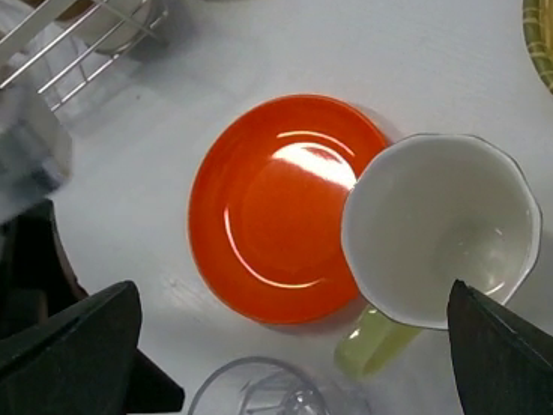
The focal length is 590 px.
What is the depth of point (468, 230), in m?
0.333
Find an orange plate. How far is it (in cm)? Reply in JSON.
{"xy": [275, 181], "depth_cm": 40.0}
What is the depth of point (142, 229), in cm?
44.5
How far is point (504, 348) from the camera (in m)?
0.104
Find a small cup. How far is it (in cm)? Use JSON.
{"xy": [442, 211], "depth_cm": 30.4}
